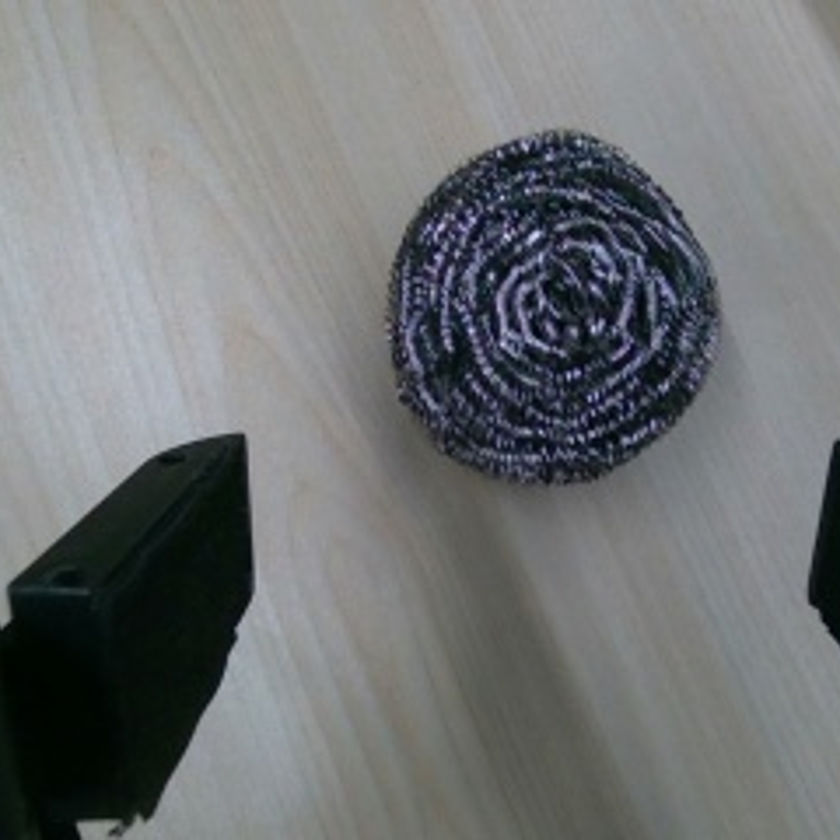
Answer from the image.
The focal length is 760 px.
Query: Quick one: is the round steel-wool scourer at <554, 316> under 1 in wide?
Result: No
Query: Estimate depth: the round steel-wool scourer at <554, 316>. I need it in inches.
Result: 5.0
